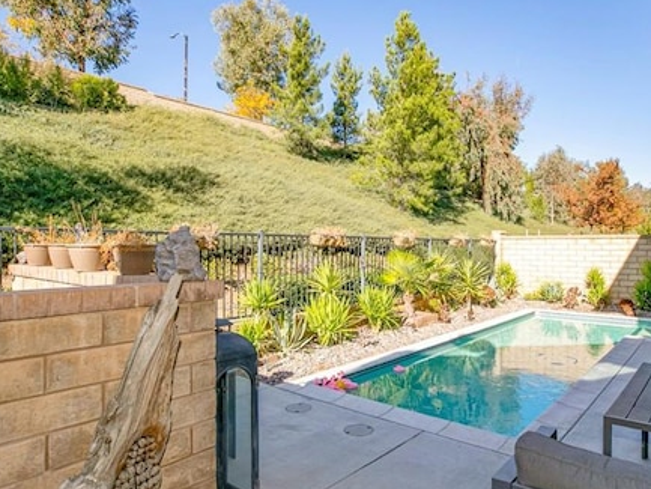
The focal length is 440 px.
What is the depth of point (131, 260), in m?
3.275
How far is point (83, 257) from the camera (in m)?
3.615
